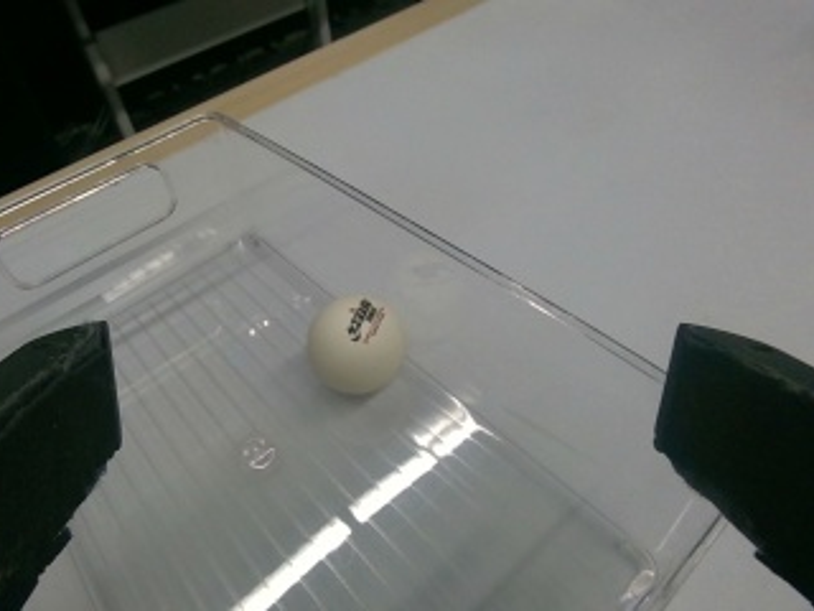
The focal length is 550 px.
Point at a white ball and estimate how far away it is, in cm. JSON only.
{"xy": [354, 344], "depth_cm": 21.8}
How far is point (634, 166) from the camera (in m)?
0.329
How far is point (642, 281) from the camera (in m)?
0.266
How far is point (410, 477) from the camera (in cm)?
21.3
